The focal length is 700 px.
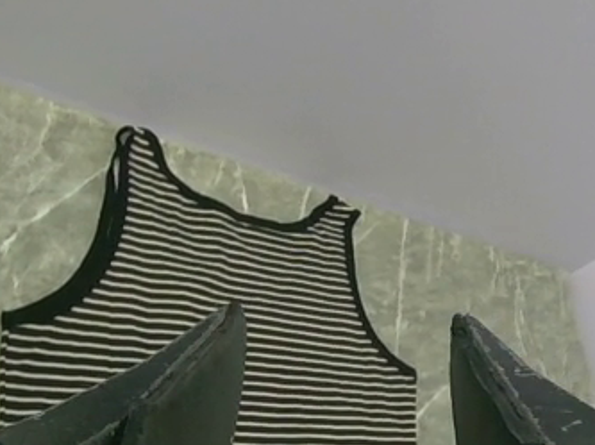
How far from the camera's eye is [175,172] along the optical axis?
27.84 inches

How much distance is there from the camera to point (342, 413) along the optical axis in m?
0.680

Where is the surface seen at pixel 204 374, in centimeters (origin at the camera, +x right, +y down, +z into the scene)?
(-1.5, 2.5, 11.7)

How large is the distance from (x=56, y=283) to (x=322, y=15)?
0.312m

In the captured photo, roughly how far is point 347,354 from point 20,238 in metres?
0.328

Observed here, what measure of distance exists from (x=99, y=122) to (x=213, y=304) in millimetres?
203

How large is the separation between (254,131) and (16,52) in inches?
8.87

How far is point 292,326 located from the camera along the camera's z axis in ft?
2.286

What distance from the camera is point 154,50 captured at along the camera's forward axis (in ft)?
2.060

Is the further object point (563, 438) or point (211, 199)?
point (211, 199)

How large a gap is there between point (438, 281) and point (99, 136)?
0.433 m

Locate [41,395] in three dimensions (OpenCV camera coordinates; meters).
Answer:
(-0.187, 0.128, 0.534)

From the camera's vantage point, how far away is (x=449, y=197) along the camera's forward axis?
0.856m

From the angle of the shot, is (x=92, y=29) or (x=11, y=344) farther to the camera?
(x=92, y=29)

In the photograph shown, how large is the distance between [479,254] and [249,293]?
0.390 metres

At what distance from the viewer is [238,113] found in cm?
70.3

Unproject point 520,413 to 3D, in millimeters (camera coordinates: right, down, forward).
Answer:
(29, 25, 88)

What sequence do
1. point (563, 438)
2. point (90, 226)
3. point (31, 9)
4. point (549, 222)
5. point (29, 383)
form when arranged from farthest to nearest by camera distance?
point (549, 222) → point (90, 226) → point (31, 9) → point (29, 383) → point (563, 438)

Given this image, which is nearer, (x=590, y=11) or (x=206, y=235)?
(x=590, y=11)

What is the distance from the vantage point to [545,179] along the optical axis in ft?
2.737

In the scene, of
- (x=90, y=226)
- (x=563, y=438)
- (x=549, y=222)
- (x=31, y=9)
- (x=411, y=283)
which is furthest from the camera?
(x=549, y=222)

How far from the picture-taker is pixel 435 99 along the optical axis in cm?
70.0

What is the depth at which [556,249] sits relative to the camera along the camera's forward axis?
0.995 meters
